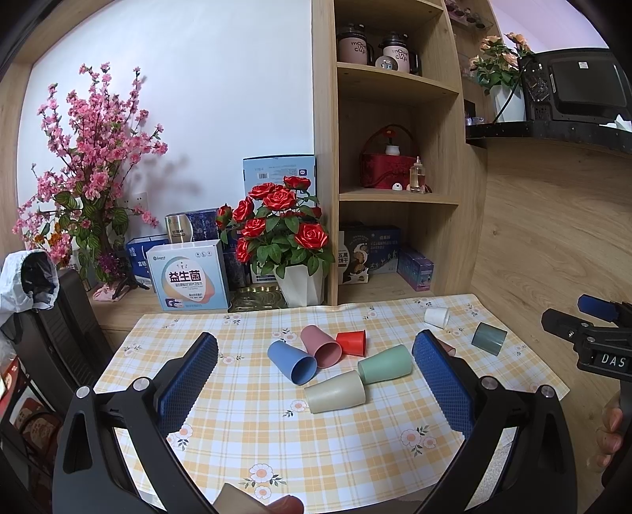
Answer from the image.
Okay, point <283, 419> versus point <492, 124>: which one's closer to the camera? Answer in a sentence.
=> Of point <283, 419> and point <492, 124>, nearest the camera position is point <283, 419>.
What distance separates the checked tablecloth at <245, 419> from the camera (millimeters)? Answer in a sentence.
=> From the viewpoint of this photo, the checked tablecloth at <245, 419> is 388mm away.
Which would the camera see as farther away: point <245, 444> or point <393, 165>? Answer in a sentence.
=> Between point <393, 165> and point <245, 444>, the one that lies farther from the camera is point <393, 165>.
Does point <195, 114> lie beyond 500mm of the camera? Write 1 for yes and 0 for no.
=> 1
